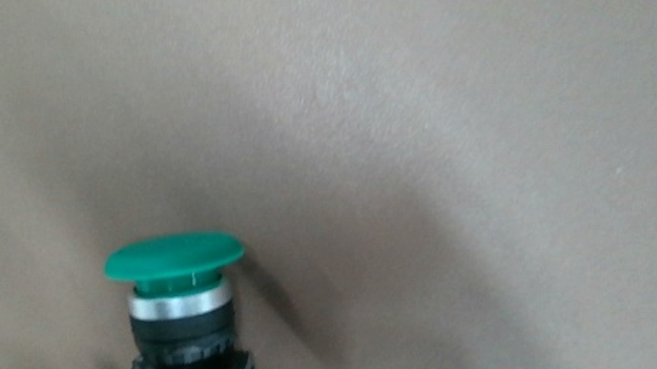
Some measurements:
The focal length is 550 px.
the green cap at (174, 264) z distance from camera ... 14.1 cm
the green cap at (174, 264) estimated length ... 3.6 cm
